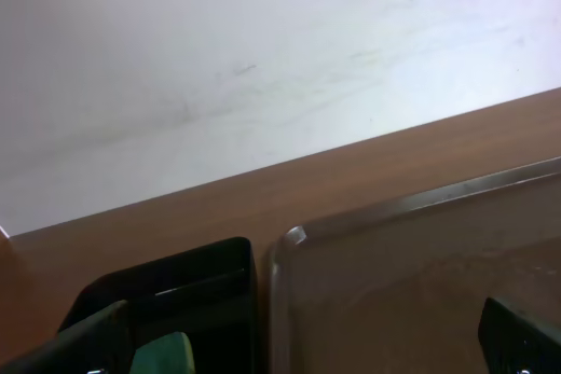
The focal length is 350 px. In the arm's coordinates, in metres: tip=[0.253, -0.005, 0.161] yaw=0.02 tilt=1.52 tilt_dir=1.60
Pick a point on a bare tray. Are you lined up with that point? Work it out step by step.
Bare tray: pixel (531, 235)
Where the gripper would land if lowered straight down: below the picture
Offset right in the picture: about 0.176 m
Offset up in the picture: about 0.204 m
Picture right, in the arm's axes = (cos(yaw), sin(yaw)) = (cos(0.02), sin(0.02)) = (1.000, 0.020)
Picture up, in the arm's axes = (-sin(yaw), cos(yaw)) = (-0.020, 1.000)
Move = offset right * picture right + offset up * picture up = 0.176 * (1.000, 0.020) + 0.204 * (-0.020, 1.000) = (0.172, 0.208) m
Goal = tip + move = (0.253, -0.005) + (0.172, 0.208) = (0.425, 0.203) m
Distance to move = sqrt(0.172^2 + 0.208^2) = 0.270 m
Lined up (within 0.02 m)? 0.270 >= 0.02, so no
